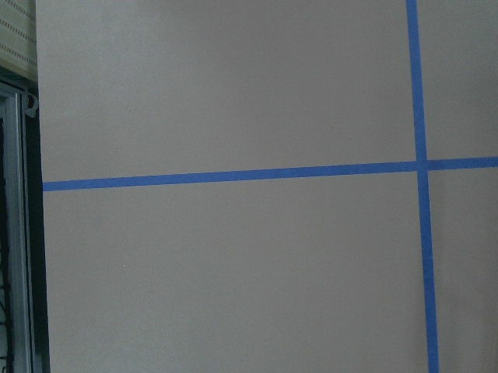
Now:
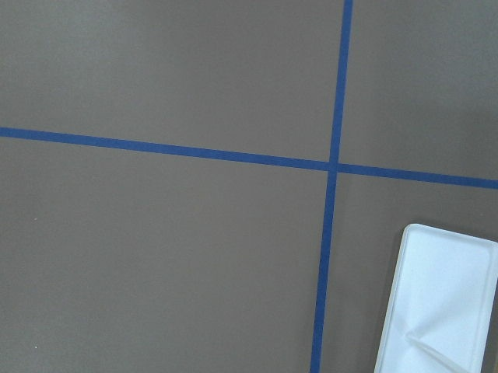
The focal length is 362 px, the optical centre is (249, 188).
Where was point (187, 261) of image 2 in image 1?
[279, 289]
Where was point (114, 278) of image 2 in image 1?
[208, 315]
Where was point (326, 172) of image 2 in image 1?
[415, 173]
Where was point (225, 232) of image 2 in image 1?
[313, 254]
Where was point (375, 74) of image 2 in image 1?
[455, 53]
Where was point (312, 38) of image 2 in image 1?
[376, 26]
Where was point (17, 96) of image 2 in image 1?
[83, 147]
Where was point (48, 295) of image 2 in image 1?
[148, 339]
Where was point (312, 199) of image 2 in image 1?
[403, 204]
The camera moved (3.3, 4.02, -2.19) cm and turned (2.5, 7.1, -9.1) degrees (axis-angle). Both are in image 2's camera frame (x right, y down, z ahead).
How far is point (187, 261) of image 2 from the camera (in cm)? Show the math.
Same point in image 1: (279, 289)
Lens distortion: small
Without the rotation = (279, 289) rotated by (-2.5, -7.1, 9.1) degrees = (217, 306)
Disparity in y = 306 - 261 = 45 px
Pixels from centre = 306 - 188 = 118 px
Depth = (focal length * move down - pixels from centre * move ahead) / disparity = (362 * 4.02 - 118 * (-2.19)) / 45 = (1455.24 - (-258.42)) / 45 = 1713.66 / 45 = 38.1 cm
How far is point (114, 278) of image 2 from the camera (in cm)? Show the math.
Same point in image 1: (208, 315)
Lens distortion: small
Without the rotation = (208, 315) rotated by (-2.5, -7.1, 9.1) degrees = (139, 324)
Disparity in y = 324 - 278 = 46 px
Pixels from centre = 324 - 188 = 136 px
Depth = (focal length * move down - pixels from centre * move ahead) / disparity = (362 * 4.02 - 136 * (-2.19)) / 46 = (1455.24 - (-297.84)) / 46 = 1753.08 / 46 = 38.1 cm
